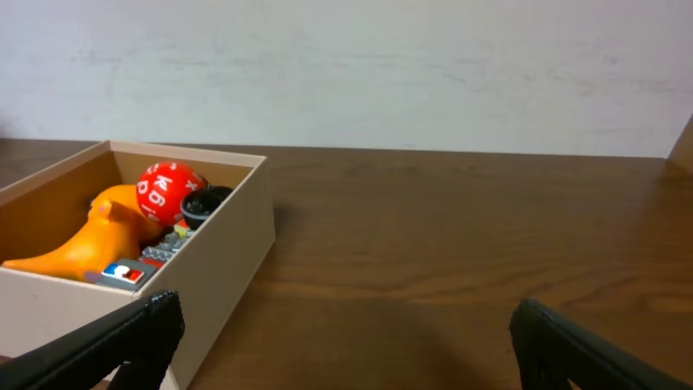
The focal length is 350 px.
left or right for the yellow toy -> left
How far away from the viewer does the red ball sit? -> 31.9 centimetres
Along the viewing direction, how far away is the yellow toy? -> 29.6 centimetres
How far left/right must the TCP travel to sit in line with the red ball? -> 16.0 centimetres to the left
